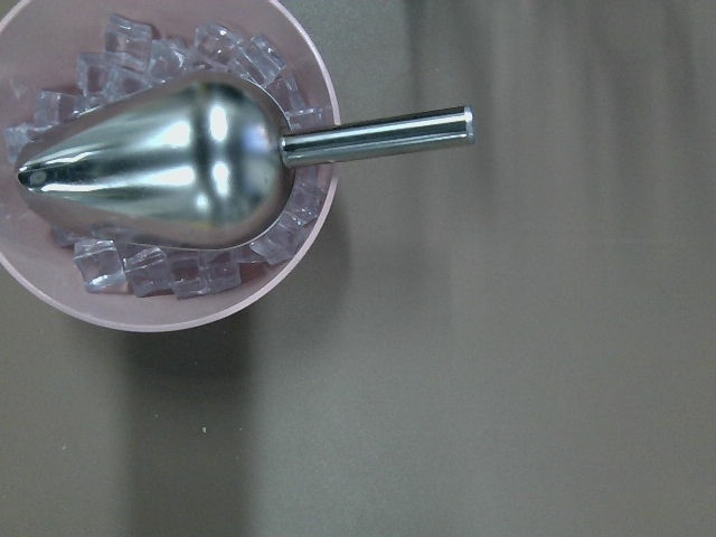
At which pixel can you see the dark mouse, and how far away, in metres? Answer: I can't spot any dark mouse.
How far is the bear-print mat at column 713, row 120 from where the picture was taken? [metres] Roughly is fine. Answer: I'd need a view that shows the bear-print mat, and this one doesn't.
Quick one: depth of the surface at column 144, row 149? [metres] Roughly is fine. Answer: I'd say 0.26 m.
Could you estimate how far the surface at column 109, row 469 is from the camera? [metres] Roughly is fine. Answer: Its depth is about 0.36 m.
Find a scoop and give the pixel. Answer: column 169, row 169
